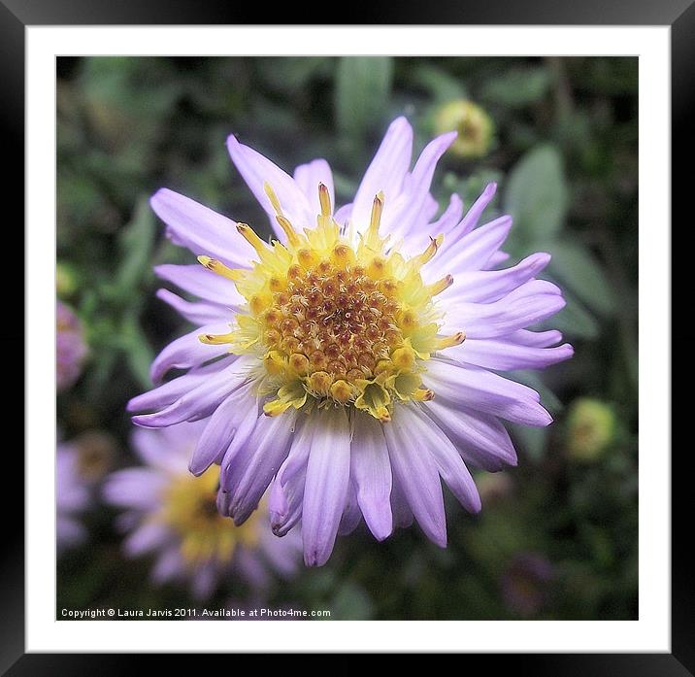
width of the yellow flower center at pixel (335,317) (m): 0.019
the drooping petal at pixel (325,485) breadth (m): 0.003
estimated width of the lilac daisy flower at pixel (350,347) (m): 0.035
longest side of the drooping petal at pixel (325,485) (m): 0.012
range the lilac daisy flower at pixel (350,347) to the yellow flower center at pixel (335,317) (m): 0.003
